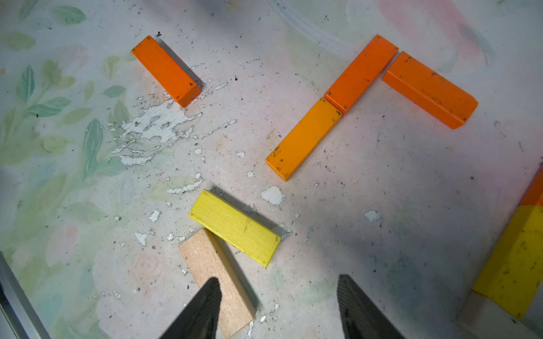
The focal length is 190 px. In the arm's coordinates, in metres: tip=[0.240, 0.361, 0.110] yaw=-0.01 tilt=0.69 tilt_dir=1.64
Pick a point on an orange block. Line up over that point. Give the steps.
Orange block: pixel (178, 84)
Going straight down, the gripper lands at: (281, 253)
Gap right in the image: about -0.114 m
Gap up in the image: about 0.168 m
Image right, in the arm's axes = (cos(yaw), sin(yaw)) = (cos(-0.01), sin(-0.01)) = (1.000, -0.010)
Image up, in the arm's axes = (-sin(yaw), cos(yaw)) = (0.010, 1.000)
Move = gap right * image right + gap up * image up = -0.114 * (1.000, -0.010) + 0.168 * (0.010, 1.000) = (-0.112, 0.169) m
Goal = tip + move = (0.240, 0.361) + (-0.112, 0.169) = (0.128, 0.530) m
Length of the move = sqrt((-0.112)^2 + 0.169^2) = 0.203 m
Already lined up (within 0.02 m)? 0.203 >= 0.02, so no
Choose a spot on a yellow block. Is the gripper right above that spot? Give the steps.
Yellow block: pixel (232, 226)
Going straight down, the gripper lands at: (281, 253)
Gap right in the image: about -0.045 m
Gap up in the image: about 0.024 m
Image right, in the arm's axes = (cos(yaw), sin(yaw)) = (cos(-0.01), sin(-0.01)) = (1.000, -0.010)
Image up, in the arm's axes = (-sin(yaw), cos(yaw)) = (0.010, 1.000)
Move = gap right * image right + gap up * image up = -0.045 * (1.000, -0.010) + 0.024 * (0.010, 1.000) = (-0.045, 0.024) m
Goal = tip + move = (0.240, 0.361) + (-0.045, 0.024) = (0.195, 0.385) m
Length of the move = sqrt((-0.045)^2 + 0.024^2) = 0.051 m
Lined up (within 0.02 m)? 0.051 >= 0.02, so no
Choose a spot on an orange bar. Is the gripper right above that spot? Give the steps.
Orange bar: pixel (374, 58)
Going straight down, the gripper lands at: (281, 253)
Gap right in the image: about 0.099 m
Gap up in the image: about 0.187 m
Image right, in the arm's axes = (cos(yaw), sin(yaw)) = (cos(-0.01), sin(-0.01)) = (1.000, -0.010)
Image up, in the arm's axes = (-sin(yaw), cos(yaw)) = (0.010, 1.000)
Move = gap right * image right + gap up * image up = 0.099 * (1.000, -0.010) + 0.187 * (0.010, 1.000) = (0.101, 0.186) m
Goal = tip + move = (0.240, 0.361) + (0.101, 0.186) = (0.341, 0.547) m
Length of the move = sqrt(0.101^2 + 0.186^2) = 0.212 m
Lined up (within 0.02 m)? 0.212 >= 0.02, so no
